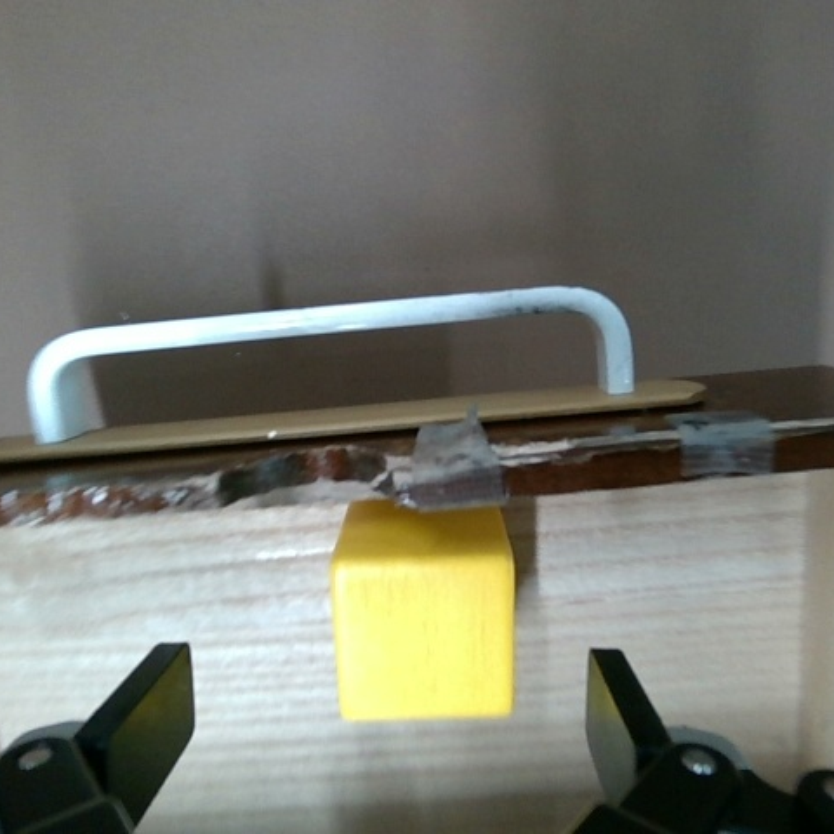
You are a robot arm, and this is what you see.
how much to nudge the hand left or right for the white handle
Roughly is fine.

Left: 10 centimetres.

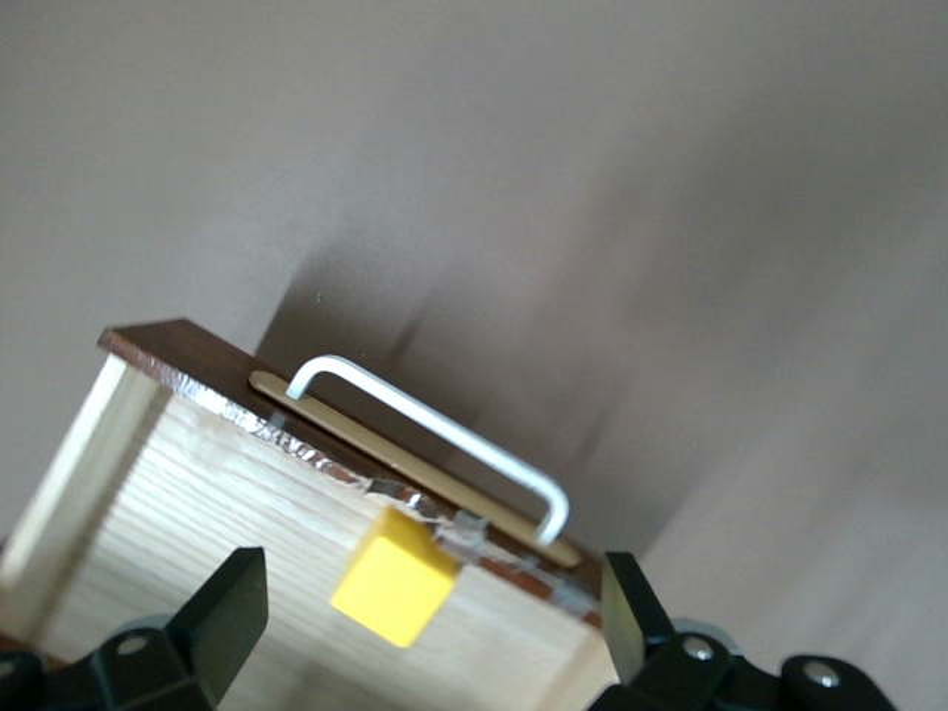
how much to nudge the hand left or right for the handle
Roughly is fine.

Left: 5 centimetres.

